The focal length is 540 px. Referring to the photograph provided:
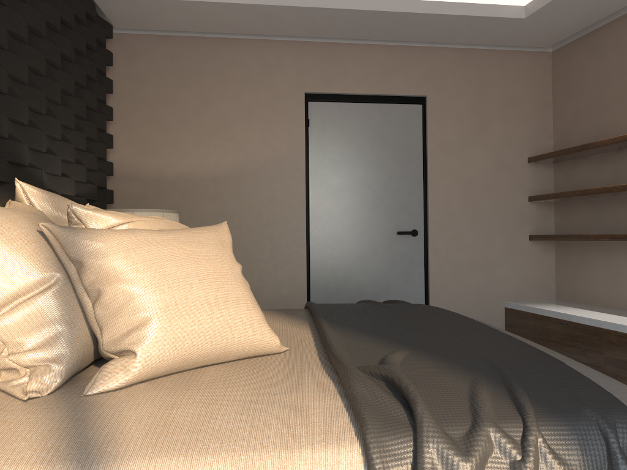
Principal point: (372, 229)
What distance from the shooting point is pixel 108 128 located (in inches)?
159

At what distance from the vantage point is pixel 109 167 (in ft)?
12.6

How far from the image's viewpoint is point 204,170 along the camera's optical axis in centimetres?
415

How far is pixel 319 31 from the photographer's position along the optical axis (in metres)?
4.09

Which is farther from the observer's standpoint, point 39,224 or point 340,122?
point 340,122

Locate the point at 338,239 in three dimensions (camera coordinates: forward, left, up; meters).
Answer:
(4.35, 0.28, -0.08)

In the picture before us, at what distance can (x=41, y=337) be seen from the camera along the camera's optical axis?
3.86 ft

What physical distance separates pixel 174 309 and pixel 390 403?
0.55 m

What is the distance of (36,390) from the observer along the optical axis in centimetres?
113

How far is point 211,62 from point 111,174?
3.73ft

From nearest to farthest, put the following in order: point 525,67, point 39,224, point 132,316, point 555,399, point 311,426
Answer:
point 311,426
point 555,399
point 132,316
point 39,224
point 525,67

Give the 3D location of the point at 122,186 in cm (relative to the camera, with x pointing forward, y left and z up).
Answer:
(405, 189, 33)

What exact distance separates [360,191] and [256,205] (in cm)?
84

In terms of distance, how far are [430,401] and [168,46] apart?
388cm

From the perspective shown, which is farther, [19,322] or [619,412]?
[19,322]

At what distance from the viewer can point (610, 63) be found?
13.0 ft

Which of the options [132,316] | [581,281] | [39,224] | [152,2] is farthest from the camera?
[581,281]

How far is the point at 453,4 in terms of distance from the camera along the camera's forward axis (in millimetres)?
3805

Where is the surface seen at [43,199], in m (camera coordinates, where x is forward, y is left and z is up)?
(1.69, 1.04, 0.10)

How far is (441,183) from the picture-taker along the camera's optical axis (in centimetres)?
443

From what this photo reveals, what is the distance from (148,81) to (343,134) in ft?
5.04

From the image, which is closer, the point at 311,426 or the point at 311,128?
the point at 311,426

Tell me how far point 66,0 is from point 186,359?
286cm
